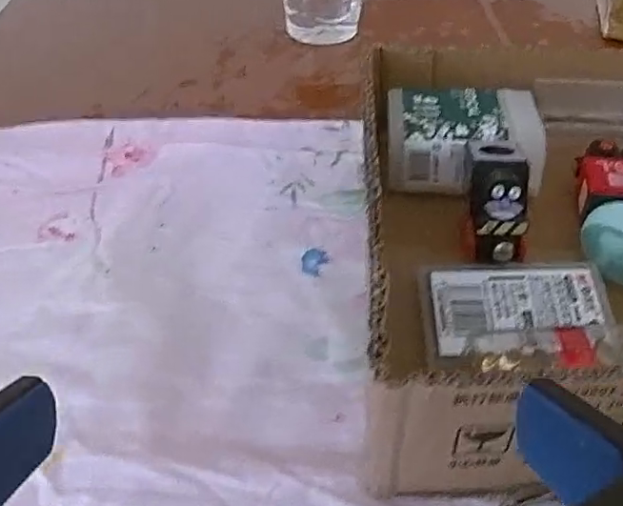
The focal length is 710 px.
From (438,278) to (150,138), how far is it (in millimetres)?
221

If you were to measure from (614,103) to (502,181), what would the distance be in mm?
127

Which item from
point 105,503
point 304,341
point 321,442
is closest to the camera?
point 105,503

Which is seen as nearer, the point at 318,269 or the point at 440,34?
the point at 318,269

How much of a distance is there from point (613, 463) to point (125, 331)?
260mm

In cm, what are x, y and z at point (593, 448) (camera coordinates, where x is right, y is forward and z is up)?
(4.6, 10.6, -3.2)

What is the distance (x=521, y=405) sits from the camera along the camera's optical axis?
0.135 metres

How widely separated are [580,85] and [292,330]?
0.215m

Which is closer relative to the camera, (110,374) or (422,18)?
(110,374)

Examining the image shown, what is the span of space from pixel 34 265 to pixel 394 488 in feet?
0.721

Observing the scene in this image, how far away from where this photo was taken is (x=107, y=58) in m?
0.543

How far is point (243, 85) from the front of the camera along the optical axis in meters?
0.502

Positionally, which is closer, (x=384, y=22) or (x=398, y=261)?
(x=398, y=261)

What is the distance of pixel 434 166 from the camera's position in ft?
1.162

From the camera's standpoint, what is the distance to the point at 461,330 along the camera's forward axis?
0.291m

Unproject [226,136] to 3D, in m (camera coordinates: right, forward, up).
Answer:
(-0.053, 0.439, 0.073)

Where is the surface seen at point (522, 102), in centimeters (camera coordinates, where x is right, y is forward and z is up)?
(11.5, 37.0, 8.1)

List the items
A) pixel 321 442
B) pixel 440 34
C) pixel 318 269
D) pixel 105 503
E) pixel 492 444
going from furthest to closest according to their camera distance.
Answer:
1. pixel 440 34
2. pixel 318 269
3. pixel 321 442
4. pixel 105 503
5. pixel 492 444

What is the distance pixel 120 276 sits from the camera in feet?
1.145

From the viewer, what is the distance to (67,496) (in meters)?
0.257

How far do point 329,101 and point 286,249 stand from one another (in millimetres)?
157

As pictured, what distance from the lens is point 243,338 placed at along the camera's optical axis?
0.322 m

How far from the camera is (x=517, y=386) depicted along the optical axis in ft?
0.696
